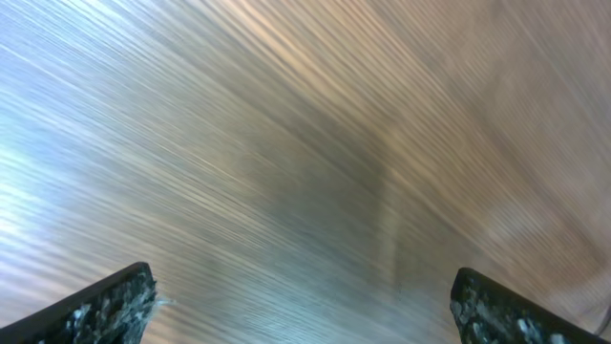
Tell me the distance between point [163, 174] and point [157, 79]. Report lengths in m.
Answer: 0.041 m
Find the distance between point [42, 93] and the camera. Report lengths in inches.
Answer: 4.7 in
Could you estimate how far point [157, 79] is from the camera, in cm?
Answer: 12.7 cm
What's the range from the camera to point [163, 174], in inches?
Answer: 5.5 in
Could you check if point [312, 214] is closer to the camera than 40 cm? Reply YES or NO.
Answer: YES
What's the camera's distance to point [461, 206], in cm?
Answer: 18.9 cm
